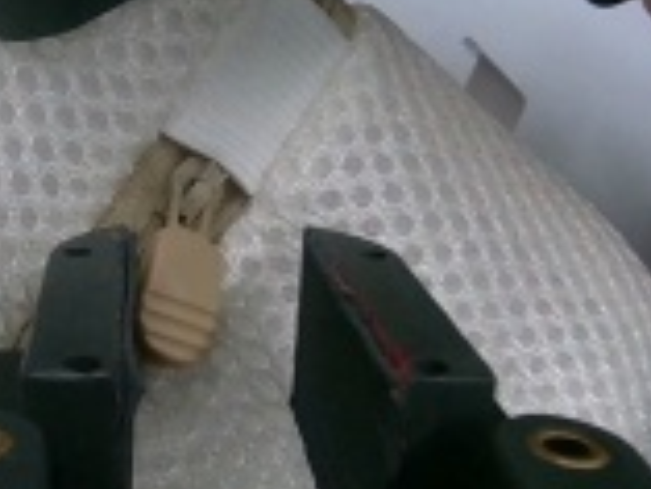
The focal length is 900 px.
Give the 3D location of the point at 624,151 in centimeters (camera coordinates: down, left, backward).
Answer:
(-2.1, -6.7, -22.8)

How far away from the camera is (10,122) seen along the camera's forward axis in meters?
0.12

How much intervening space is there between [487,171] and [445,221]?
0.01 metres

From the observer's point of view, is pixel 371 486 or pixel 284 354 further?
pixel 284 354

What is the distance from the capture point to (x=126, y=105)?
0.410ft

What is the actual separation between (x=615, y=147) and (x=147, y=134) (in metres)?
0.14

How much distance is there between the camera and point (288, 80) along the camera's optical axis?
5.25 inches

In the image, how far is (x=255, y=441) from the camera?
0.13 metres

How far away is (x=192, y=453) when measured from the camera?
4.89 inches

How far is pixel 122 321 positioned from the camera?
0.275 feet

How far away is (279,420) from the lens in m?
0.13

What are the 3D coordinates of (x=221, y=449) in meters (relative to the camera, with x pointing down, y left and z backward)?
(0.029, 0.015, -0.125)

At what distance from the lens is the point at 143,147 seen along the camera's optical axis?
0.418 feet

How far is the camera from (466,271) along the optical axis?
0.14 m

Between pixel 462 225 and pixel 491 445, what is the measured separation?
7.2cm

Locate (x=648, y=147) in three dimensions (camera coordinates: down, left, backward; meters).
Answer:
(-0.023, -0.073, -0.232)

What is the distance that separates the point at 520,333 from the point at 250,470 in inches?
1.83

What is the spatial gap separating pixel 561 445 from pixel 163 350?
1.84 inches
